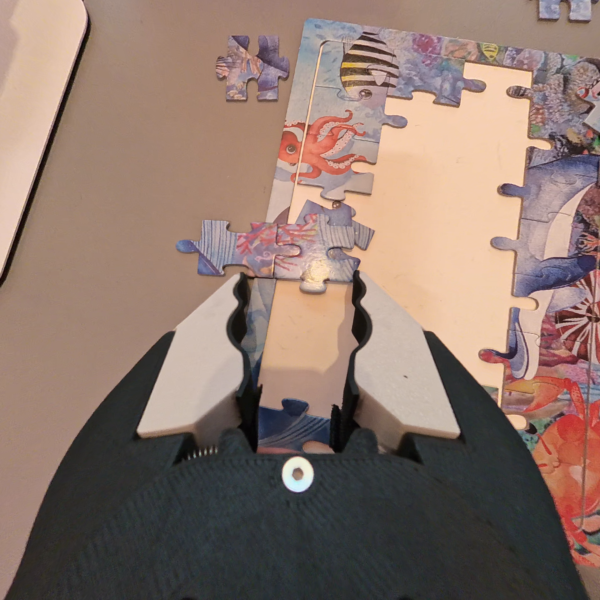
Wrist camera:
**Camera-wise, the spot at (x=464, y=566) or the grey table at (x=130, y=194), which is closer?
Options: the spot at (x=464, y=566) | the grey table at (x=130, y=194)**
the spot at (x=464, y=566)

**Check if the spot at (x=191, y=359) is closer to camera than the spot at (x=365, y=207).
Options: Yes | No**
Yes

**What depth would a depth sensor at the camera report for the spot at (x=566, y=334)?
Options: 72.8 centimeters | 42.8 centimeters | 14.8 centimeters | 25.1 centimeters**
14.8 centimeters

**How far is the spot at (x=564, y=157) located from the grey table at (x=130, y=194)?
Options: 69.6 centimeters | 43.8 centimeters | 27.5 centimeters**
27.5 centimeters

